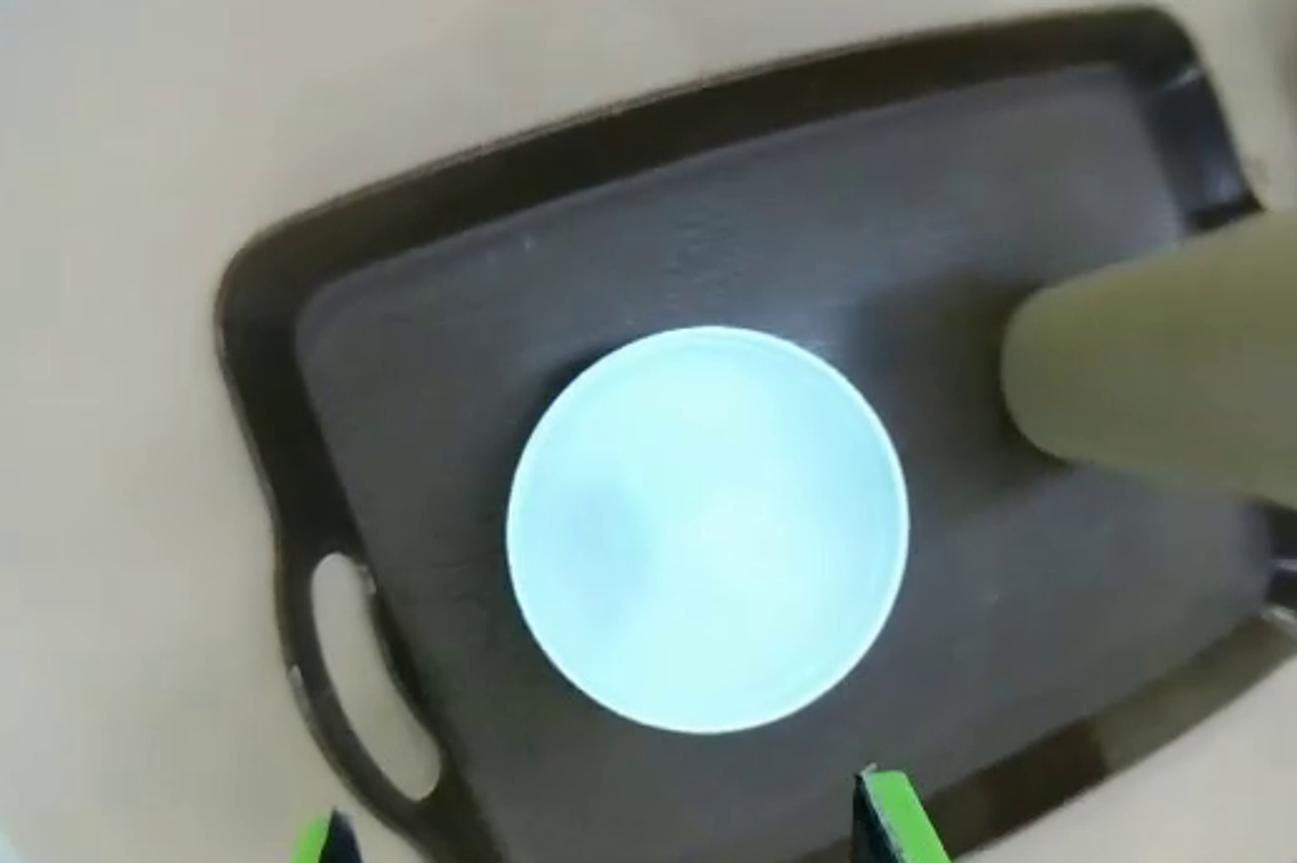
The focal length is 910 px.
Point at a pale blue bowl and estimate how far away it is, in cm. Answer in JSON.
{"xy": [711, 502], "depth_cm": 27.8}
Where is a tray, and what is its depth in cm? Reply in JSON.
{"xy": [861, 201], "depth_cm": 30.6}
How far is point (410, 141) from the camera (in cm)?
27.7
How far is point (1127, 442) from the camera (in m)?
0.256
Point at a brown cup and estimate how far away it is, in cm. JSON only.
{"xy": [1290, 357], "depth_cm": 17.2}
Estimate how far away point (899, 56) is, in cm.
28.5
